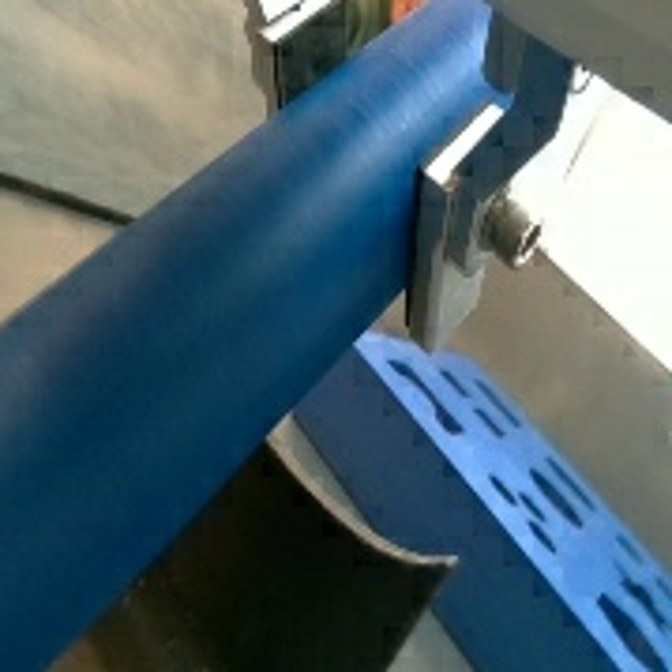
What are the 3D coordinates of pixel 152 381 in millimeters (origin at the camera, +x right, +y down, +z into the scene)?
(-30, 6, 95)

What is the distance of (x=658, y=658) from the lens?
0.943 feet

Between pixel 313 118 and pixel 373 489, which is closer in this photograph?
pixel 313 118

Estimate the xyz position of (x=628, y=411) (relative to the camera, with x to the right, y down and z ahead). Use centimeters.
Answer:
(26.2, 5.0, 51.7)

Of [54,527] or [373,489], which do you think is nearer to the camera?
[54,527]

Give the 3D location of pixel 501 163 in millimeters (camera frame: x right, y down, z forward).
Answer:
(31, -24, 109)

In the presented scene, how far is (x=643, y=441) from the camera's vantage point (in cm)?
50.9

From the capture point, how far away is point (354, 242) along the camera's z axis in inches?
4.43

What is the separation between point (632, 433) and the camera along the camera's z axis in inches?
20.18

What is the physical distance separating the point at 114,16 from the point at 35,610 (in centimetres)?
35.9

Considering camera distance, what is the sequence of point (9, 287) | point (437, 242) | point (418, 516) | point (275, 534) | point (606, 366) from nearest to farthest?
point (437, 242) → point (275, 534) → point (9, 287) → point (418, 516) → point (606, 366)

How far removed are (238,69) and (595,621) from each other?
15.90 inches

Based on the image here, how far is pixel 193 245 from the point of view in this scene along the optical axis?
10.3 cm

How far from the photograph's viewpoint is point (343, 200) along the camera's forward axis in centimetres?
11.1

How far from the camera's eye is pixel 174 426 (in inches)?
3.83

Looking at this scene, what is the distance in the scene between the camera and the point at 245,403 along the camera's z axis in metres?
0.105

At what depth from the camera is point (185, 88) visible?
1.418 feet

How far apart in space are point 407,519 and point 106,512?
0.225 meters

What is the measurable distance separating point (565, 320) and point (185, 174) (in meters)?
0.358

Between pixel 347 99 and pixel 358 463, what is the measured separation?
0.705ft

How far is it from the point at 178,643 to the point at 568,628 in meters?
0.175

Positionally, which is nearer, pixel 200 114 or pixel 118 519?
pixel 118 519

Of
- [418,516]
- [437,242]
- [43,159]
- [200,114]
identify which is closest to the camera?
[437,242]
